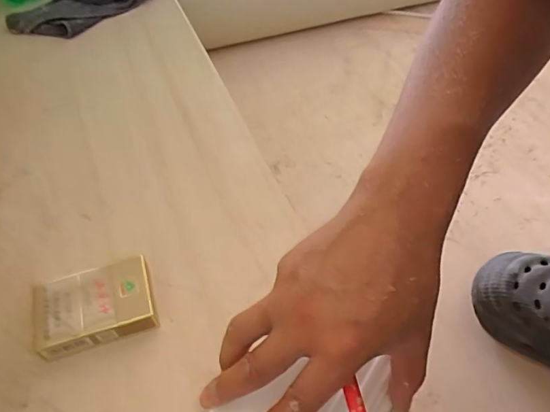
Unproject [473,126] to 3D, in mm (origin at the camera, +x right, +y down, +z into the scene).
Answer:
(123, -49, 291)

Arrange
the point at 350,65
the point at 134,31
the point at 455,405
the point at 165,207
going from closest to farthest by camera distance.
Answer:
1. the point at 165,207
2. the point at 455,405
3. the point at 134,31
4. the point at 350,65

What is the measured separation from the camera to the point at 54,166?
0.466 m

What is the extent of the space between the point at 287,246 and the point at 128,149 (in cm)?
20.4

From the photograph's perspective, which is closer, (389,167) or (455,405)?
(389,167)

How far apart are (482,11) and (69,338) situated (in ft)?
1.183

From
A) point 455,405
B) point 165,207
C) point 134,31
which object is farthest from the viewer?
point 134,31

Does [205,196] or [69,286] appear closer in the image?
[69,286]

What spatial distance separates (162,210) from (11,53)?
1.092ft

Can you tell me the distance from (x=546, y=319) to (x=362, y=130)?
37.9 centimetres

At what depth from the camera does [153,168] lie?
1.522 feet

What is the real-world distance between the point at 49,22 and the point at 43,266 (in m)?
0.379

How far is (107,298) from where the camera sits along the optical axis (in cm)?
34.9

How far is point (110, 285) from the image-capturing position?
35.6 centimetres

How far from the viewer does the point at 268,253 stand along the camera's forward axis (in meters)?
0.402

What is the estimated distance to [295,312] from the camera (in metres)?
0.271

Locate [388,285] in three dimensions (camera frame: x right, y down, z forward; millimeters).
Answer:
(63, 44, 259)

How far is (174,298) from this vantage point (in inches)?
14.63

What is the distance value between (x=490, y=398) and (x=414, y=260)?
30.9 cm

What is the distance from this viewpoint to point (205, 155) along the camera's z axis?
47.2cm

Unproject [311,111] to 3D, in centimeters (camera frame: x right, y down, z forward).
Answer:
(5.8, -15.2, 74.2)

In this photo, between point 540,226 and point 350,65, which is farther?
point 350,65

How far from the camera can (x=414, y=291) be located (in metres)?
0.263
